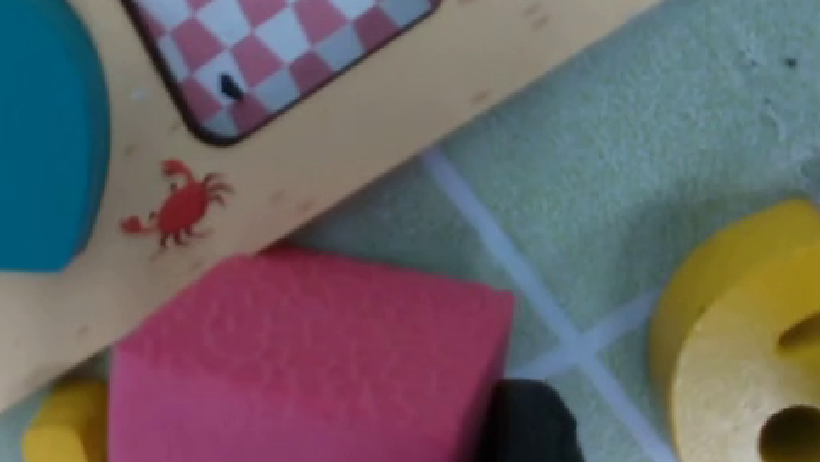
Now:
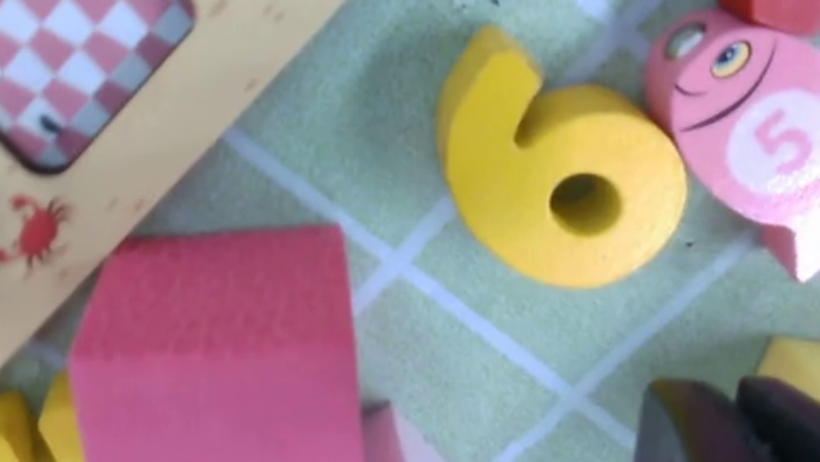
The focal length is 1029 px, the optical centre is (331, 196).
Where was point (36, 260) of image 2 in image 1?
[171, 241]
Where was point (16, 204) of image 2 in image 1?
[167, 170]
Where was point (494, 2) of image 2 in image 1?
[791, 66]
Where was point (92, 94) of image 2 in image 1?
[288, 63]
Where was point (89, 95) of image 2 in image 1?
[284, 64]
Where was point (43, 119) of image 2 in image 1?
[224, 79]
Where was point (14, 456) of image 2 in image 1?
[84, 459]
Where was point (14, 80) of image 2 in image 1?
[205, 26]
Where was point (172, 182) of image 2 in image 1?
[354, 188]
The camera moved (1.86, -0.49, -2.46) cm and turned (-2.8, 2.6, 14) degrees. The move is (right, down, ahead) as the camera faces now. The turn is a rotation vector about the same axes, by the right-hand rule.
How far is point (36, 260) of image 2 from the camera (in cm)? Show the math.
Match in image 1: (171, 241)
Lens distortion: small
Corrected for the turn = (171, 241) rotated by (2.8, -2.6, -14) degrees = (133, 235)
Shift in x = 133 - 36 = 97 px
Pixels from centre = 133 - 331 = -198 px
Depth = (focal length * move right - pixels from centre * move ahead) / shift = (1029 * 1.86 - (-198) * (-2.46)) / 97 = (1913.94 - 487.08) / 97 = 1426.86 / 97 = 14.7 cm
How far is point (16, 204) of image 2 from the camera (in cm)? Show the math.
Match in image 1: (167, 170)
Lens distortion: small
Corrected for the turn = (167, 170) rotated by (2.8, -2.6, -14) degrees = (111, 166)
Shift in x = 111 - 16 = 95 px
Pixels from centre = 111 - 331 = -220 px
Depth = (focal length * move right - pixels from centre * move ahead) / shift = (1029 * 1.86 - (-220) * (-2.46)) / 95 = (1913.94 - 541.2) / 95 = 1372.74 / 95 = 14.4 cm
